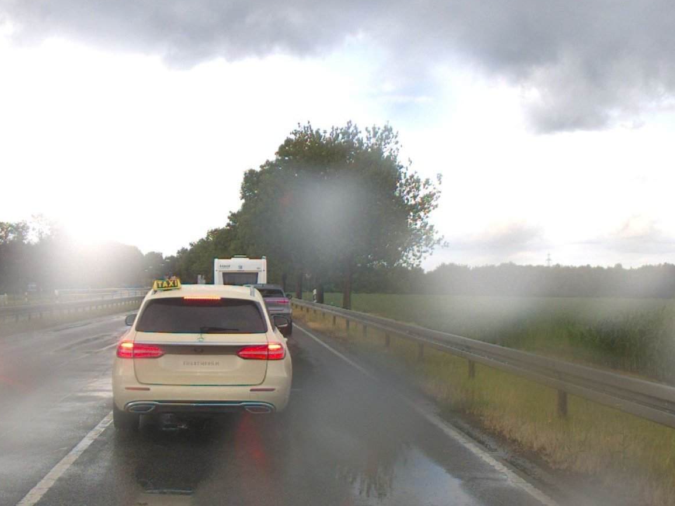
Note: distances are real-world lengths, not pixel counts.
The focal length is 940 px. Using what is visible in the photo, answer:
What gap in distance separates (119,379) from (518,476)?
367cm

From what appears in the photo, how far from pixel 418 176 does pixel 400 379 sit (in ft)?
144

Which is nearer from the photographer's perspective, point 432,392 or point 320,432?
point 320,432

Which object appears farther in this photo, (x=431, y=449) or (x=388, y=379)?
(x=388, y=379)

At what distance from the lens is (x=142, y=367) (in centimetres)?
869

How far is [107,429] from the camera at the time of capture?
32.1ft

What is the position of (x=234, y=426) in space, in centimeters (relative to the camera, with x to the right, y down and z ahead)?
(-96, 154, 868)

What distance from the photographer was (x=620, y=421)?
10372 millimetres

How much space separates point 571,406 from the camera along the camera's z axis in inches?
411

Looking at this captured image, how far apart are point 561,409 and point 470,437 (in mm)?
1980

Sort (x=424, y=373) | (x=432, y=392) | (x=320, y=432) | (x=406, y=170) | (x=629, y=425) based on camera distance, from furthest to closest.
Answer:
(x=406, y=170) > (x=424, y=373) > (x=432, y=392) > (x=629, y=425) > (x=320, y=432)

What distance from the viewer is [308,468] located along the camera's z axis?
8476 mm

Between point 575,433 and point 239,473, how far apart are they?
345 centimetres

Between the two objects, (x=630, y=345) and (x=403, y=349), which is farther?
(x=630, y=345)

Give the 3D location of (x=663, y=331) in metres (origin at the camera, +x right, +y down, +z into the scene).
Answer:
(8.41, 1.96, 25.03)

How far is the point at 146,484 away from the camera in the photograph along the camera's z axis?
8.60 meters

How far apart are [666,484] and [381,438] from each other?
9.83ft

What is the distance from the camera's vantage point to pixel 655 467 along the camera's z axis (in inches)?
295

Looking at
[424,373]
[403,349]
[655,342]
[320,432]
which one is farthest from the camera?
[655,342]

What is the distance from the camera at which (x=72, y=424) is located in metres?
10.1

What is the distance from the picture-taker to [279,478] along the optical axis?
28.2ft

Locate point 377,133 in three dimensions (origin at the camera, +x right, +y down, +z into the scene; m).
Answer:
(2.39, -6.89, 57.63)

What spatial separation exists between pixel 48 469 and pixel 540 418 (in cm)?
538
